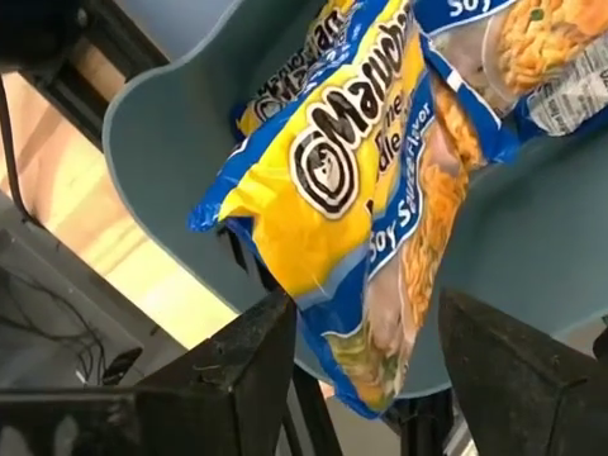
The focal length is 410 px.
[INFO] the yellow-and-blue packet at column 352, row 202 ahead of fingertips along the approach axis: 6 millimetres
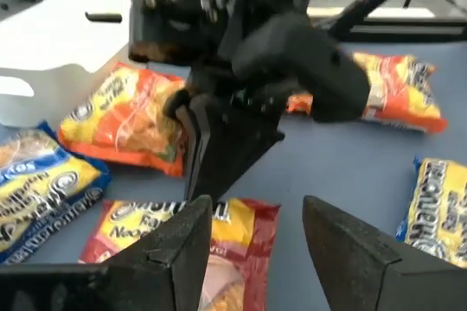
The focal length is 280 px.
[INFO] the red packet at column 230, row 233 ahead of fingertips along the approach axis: 50 millimetres
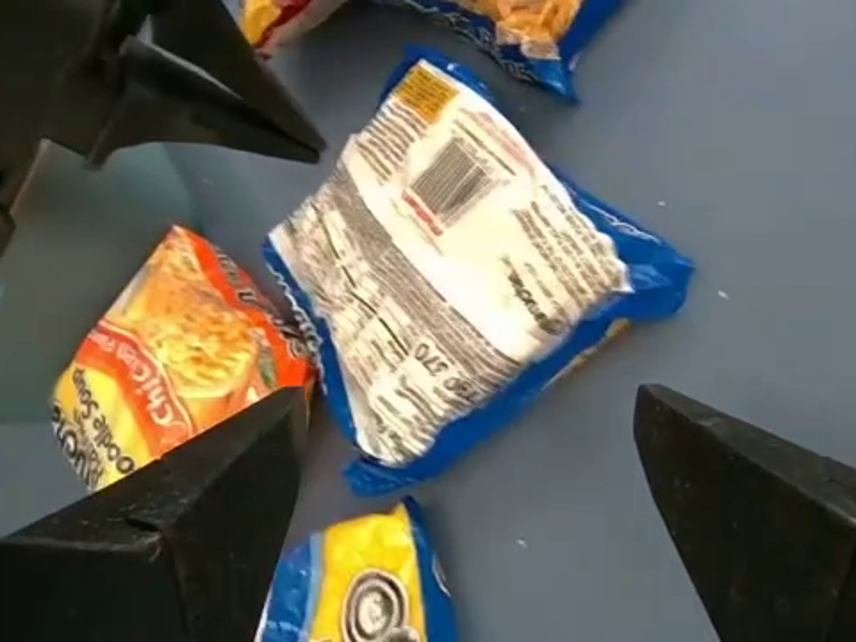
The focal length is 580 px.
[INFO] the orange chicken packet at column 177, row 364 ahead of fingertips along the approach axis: 109 millimetres
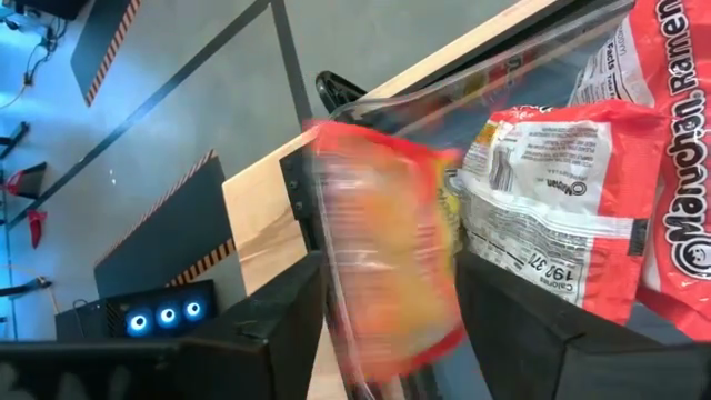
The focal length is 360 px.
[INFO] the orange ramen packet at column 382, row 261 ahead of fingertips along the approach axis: 47 millimetres
